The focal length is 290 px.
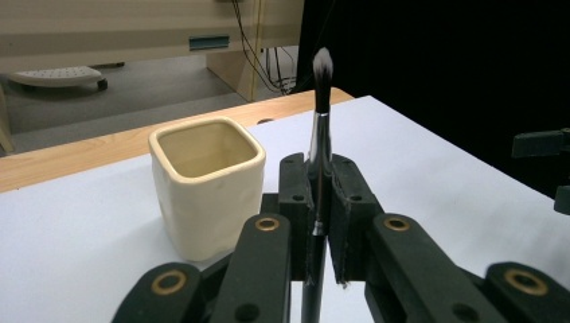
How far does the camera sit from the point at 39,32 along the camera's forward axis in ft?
3.449

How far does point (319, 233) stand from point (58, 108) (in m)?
1.830

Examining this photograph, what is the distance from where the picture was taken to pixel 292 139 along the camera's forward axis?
46.2cm

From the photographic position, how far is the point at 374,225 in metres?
0.072

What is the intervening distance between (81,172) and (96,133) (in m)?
1.215

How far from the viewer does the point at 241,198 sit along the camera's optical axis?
0.796 ft

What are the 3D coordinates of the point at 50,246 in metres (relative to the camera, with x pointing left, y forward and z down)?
(0.214, 0.265, 0.079)

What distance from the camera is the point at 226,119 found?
0.904 ft

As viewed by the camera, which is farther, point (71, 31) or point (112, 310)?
point (71, 31)

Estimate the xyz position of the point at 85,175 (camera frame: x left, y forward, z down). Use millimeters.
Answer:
(233, 339, 17)

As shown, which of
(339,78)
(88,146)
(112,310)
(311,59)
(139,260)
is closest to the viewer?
(112,310)

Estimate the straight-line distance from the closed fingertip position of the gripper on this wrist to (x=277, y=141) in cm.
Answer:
33.9

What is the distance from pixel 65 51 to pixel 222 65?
95.0cm

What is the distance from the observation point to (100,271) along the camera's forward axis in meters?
0.254

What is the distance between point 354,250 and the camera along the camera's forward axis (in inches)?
3.19

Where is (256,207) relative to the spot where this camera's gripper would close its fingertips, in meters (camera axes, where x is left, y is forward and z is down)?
(0.036, 0.151, 0.036)

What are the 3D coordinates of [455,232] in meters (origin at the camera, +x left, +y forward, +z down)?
(-0.210, 0.355, 0.087)

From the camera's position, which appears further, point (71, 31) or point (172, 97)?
point (172, 97)

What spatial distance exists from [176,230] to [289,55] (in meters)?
1.886

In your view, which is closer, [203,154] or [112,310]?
[112,310]

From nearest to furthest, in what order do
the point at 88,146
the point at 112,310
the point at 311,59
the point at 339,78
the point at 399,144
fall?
the point at 112,310, the point at 88,146, the point at 399,144, the point at 311,59, the point at 339,78

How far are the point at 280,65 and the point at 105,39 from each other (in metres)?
1.078

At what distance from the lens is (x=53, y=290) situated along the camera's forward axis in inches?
9.32

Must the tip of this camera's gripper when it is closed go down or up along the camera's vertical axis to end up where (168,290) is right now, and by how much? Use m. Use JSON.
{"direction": "down", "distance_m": 0.018}

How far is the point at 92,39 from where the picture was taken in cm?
115.6

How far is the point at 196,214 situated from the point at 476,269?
0.302m

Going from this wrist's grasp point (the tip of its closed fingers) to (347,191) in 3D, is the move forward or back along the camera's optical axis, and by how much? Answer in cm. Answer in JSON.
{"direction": "back", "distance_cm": 2.9}
